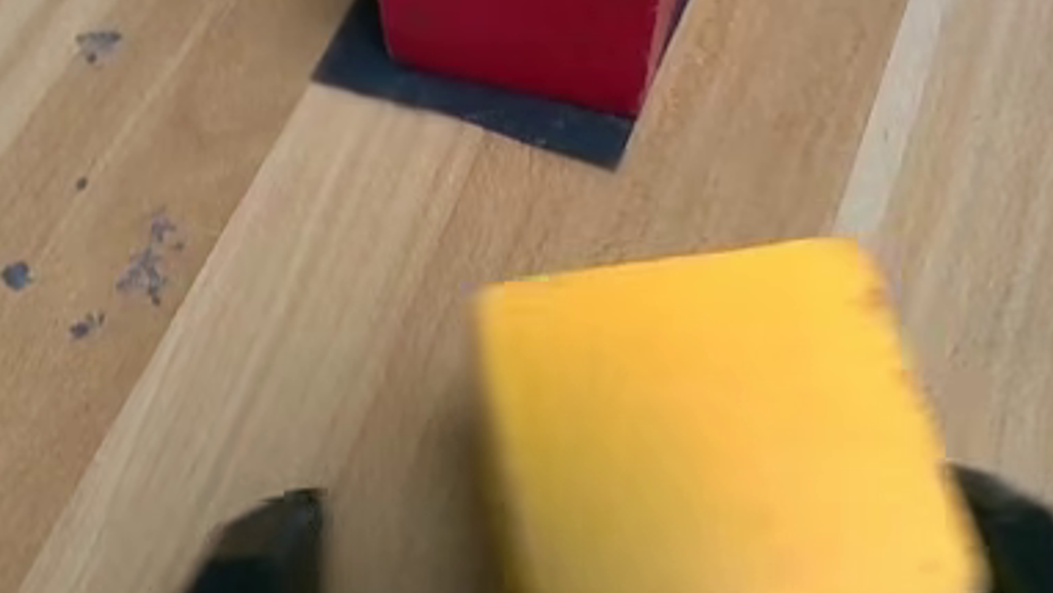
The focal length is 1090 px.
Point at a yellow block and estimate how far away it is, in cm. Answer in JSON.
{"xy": [731, 519], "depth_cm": 9.5}
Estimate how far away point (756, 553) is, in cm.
9.4
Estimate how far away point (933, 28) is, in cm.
17.1
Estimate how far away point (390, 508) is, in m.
0.144
